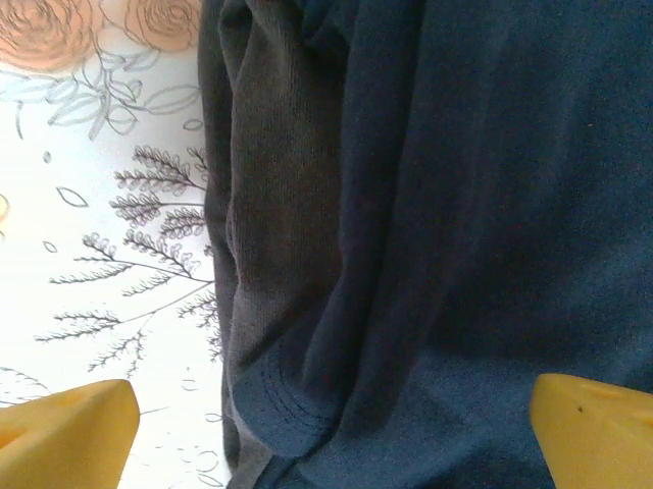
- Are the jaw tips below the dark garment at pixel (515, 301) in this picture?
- Yes.
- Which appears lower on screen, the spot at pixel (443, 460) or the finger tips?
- In the image, the spot at pixel (443, 460) appears lower than the finger tips.
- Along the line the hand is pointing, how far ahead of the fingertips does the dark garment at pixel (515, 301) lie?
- Around 0.013 m to go.
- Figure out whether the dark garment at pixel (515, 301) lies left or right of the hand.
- It's right for the dark garment at pixel (515, 301).
